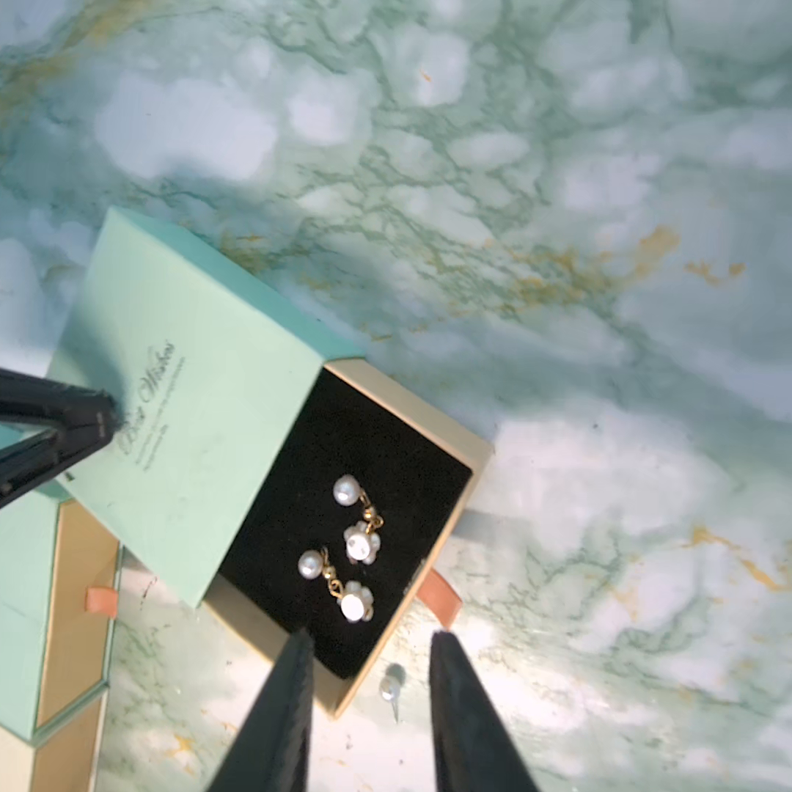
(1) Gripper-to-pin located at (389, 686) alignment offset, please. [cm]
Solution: 1.0 centimeters right; 7.7 centimeters down
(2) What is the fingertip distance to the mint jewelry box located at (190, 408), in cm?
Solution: 9.1 centimeters
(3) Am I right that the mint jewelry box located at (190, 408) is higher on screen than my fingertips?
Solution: yes
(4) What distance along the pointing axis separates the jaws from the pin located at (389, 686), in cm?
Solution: 4.7 centimeters
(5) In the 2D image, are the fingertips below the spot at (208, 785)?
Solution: no
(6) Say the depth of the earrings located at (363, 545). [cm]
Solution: 14.7 centimeters
